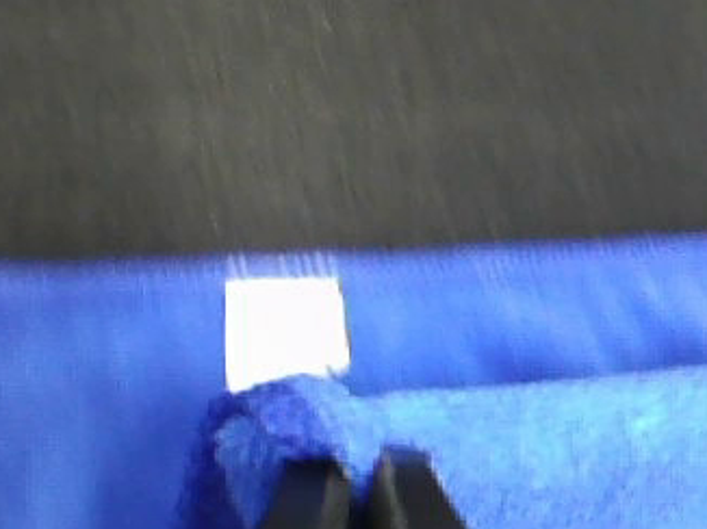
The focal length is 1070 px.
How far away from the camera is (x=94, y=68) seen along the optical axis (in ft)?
0.74

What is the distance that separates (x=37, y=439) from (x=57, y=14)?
0.09 meters

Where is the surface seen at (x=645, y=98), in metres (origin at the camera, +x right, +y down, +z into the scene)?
(0.076, -0.043, 0.279)

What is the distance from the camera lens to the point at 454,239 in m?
0.24

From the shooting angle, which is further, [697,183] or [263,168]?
[697,183]

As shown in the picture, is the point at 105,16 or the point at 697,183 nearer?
the point at 105,16

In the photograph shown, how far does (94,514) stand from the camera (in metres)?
0.19

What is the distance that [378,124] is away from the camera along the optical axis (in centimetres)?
24.8

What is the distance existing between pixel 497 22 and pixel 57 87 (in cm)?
11.2

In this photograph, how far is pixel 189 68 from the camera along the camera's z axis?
23.6 cm

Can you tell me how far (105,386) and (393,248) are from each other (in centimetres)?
7.4

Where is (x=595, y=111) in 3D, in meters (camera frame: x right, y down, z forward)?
(0.061, -0.039, 0.272)

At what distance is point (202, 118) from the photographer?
9.16 inches

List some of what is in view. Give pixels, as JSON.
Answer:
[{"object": "white tag", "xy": [285, 330]}]

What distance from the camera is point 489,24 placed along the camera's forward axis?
26.9cm

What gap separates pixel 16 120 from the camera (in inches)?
8.54

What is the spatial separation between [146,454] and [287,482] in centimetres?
9.0
